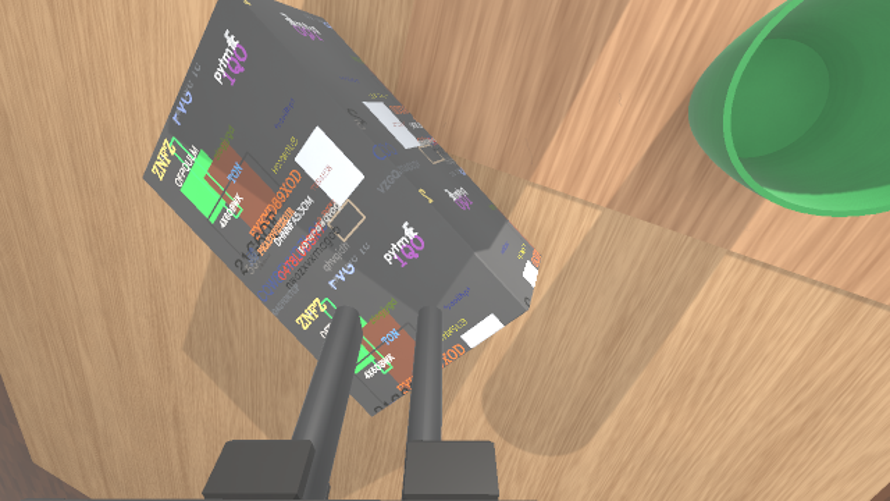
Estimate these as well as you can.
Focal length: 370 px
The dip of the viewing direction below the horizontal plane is 63 deg.
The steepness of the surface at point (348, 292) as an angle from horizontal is 0 deg.
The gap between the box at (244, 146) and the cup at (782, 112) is 104 mm.
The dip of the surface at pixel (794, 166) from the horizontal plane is 82 deg.
